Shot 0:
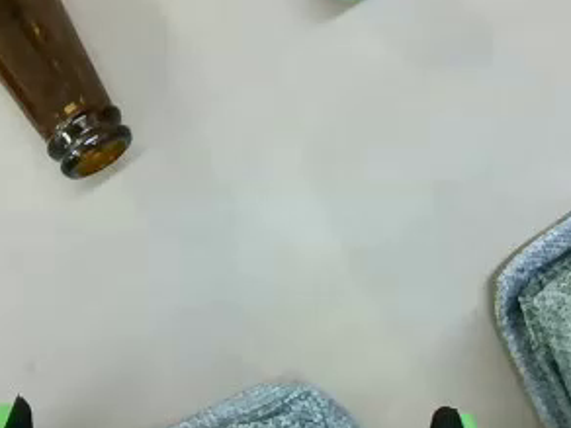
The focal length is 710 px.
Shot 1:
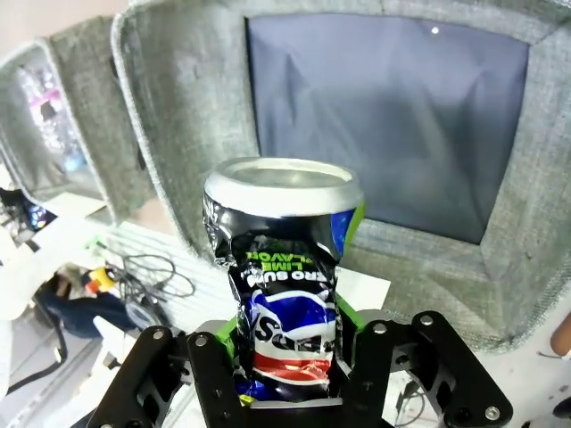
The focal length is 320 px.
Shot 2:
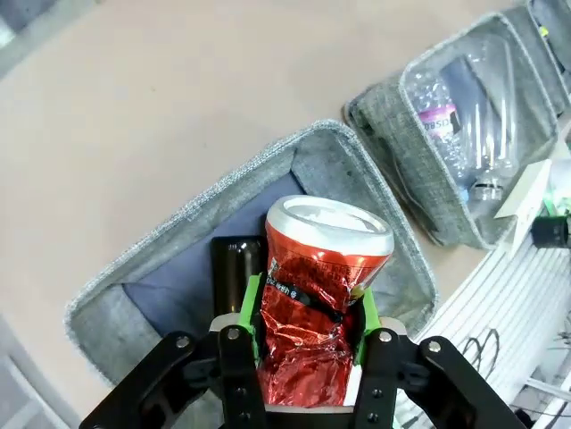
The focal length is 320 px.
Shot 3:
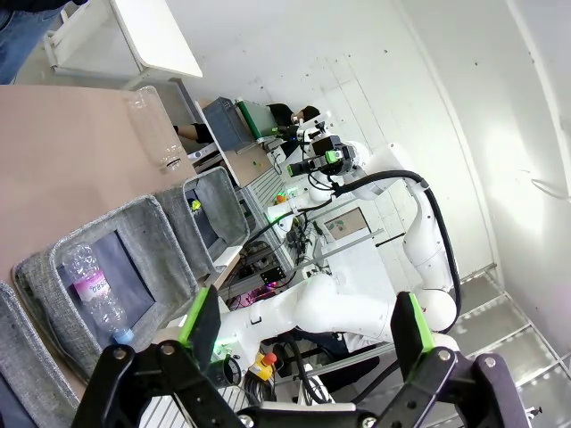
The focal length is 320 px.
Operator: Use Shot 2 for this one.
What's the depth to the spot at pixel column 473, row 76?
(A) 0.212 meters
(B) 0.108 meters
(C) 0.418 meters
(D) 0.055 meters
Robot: C
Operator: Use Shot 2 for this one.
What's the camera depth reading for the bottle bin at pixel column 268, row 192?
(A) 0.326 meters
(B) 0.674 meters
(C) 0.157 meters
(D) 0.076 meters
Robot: A
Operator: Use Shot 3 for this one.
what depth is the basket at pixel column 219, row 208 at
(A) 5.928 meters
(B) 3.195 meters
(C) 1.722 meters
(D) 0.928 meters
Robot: D
